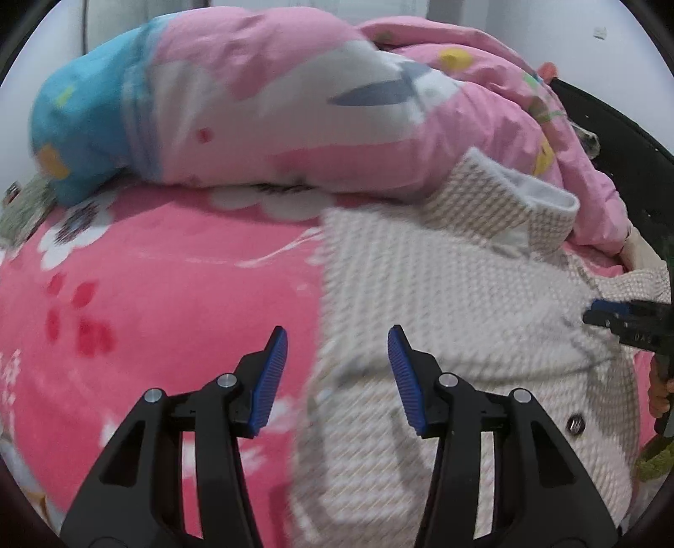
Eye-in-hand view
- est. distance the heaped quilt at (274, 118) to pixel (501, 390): 0.34 m
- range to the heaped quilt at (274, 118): 0.24 m
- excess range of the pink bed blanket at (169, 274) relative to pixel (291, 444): 0.09 m
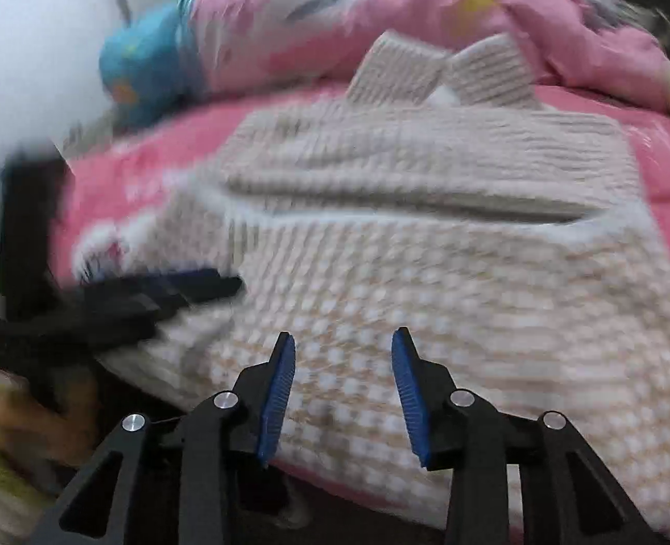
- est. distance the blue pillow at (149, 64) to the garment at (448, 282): 0.84 m
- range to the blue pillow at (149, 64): 0.56 m
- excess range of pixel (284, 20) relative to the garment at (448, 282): 0.27 m
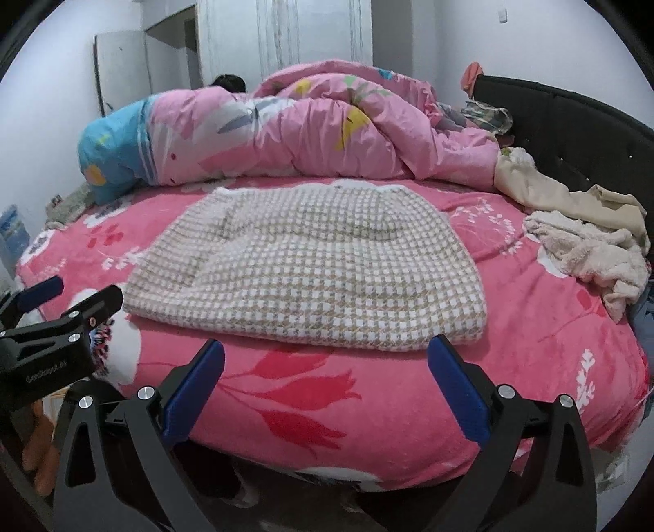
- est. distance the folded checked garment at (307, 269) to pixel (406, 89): 0.71 m
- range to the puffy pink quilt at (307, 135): 0.53 m
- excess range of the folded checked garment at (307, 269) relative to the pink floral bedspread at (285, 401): 0.06 m
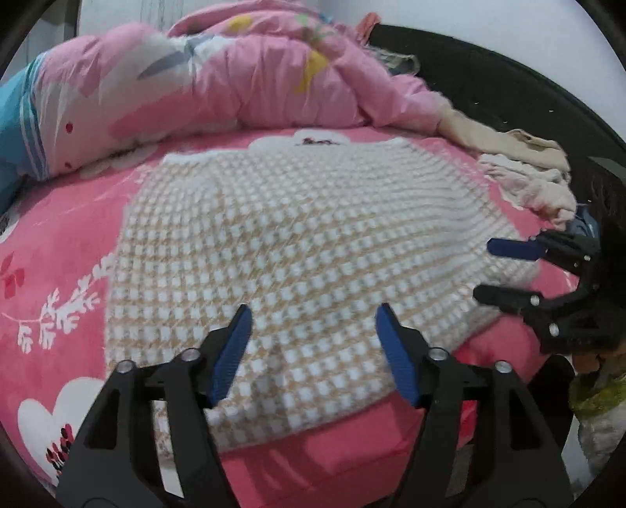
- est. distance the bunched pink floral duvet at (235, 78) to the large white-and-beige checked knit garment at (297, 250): 0.35 m
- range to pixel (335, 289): 0.16 m
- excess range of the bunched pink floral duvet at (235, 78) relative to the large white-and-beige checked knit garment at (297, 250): 0.14 m
